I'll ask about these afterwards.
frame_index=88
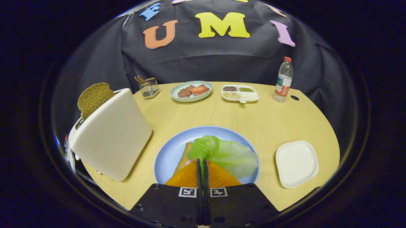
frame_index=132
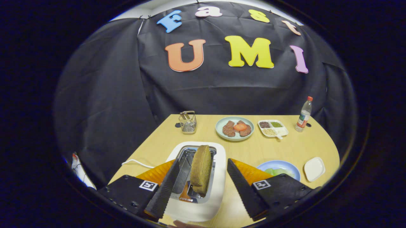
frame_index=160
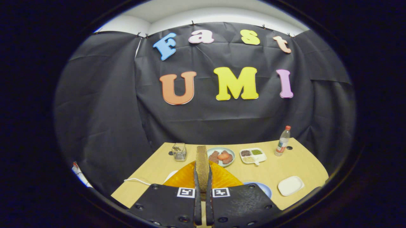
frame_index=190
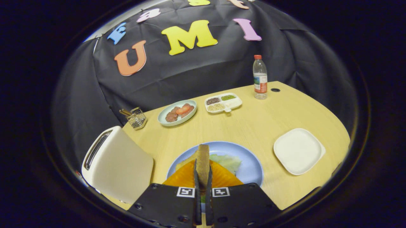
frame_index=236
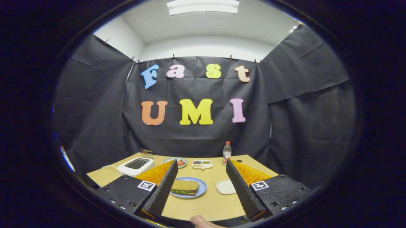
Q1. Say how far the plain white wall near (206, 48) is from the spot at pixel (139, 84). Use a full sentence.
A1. The spot at pixel (139, 84) lies at a distance from the plain white wall near (206, 48) of about 1.402 metres.

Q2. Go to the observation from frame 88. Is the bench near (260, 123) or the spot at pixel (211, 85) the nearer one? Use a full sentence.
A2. In the comparison between the bench near (260, 123) and the spot at pixel (211, 85), the closer to the camera is the bench near (260, 123).

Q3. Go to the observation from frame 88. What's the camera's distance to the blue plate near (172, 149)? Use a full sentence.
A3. Relative to the camera, the blue plate near (172, 149) sits at a depth of 0.211 metres.

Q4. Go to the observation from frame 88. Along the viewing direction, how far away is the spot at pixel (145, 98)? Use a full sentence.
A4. In camera coordinates, the spot at pixel (145, 98) has a depth of 0.465 metres.

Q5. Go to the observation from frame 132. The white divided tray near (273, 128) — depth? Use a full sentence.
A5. Relative to the camera, the white divided tray near (273, 128) sits at a depth of 0.460 metres.

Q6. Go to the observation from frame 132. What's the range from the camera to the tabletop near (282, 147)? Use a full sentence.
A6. The range from the camera to the tabletop near (282, 147) is 0.341 metres.

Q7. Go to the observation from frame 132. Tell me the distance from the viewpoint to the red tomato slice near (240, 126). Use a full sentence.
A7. Relative to the camera, the red tomato slice near (240, 126) sits at a depth of 0.493 metres.

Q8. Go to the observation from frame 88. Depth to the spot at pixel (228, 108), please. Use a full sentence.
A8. Looking through the camera, the spot at pixel (228, 108) is about 0.350 metres away.

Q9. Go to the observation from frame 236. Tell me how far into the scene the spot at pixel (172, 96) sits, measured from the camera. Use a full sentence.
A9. The image puts the spot at pixel (172, 96) at a depth of 1.072 metres.

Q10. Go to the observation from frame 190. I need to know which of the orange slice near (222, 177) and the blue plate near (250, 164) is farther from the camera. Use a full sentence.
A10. Between the orange slice near (222, 177) and the blue plate near (250, 164), the object deeper in the scene is the blue plate.

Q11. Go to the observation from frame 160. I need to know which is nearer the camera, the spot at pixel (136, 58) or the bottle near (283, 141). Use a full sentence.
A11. Of the spot at pixel (136, 58) and the bottle near (283, 141), the one in front from the camera's view is the bottle near (283, 141).

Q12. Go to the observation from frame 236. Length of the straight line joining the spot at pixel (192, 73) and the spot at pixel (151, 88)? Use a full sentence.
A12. The real-world distance between the spot at pixel (192, 73) and the spot at pixel (151, 88) is approximately 0.535 metres.

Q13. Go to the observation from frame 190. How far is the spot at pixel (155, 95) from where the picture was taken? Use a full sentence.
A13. The image puts the spot at pixel (155, 95) at a depth of 0.686 metres.

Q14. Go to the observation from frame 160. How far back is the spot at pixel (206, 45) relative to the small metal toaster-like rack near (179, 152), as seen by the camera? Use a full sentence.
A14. Behind the small metal toaster-like rack near (179, 152), at a greater camera distance, sits the spot at pixel (206, 45), by 0.133 metres.

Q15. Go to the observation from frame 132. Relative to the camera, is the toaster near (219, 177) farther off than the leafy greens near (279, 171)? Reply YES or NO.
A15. NO

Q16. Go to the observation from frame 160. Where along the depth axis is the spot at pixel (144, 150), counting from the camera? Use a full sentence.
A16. Seen from the camera, the spot at pixel (144, 150) lies at a depth of 0.822 metres.

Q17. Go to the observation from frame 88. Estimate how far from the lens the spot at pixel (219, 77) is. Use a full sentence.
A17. The distance from the camera to the spot at pixel (219, 77) is 0.663 metres.

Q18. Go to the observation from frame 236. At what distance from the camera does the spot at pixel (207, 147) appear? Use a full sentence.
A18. In camera coordinates, the spot at pixel (207, 147) has a depth of 1.022 metres.

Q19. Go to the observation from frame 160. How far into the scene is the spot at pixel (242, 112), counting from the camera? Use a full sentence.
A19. From where the picture was taken, the spot at pixel (242, 112) is about 0.782 metres away.

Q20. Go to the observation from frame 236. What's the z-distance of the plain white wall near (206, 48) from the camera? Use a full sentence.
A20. Along the camera's viewing axis, the plain white wall near (206, 48) is 1.515 metres out.

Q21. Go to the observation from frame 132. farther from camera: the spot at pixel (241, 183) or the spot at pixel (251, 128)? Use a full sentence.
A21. Between the spot at pixel (241, 183) and the spot at pixel (251, 128), the greater distance from the camera belongs to the spot at pixel (251, 128).

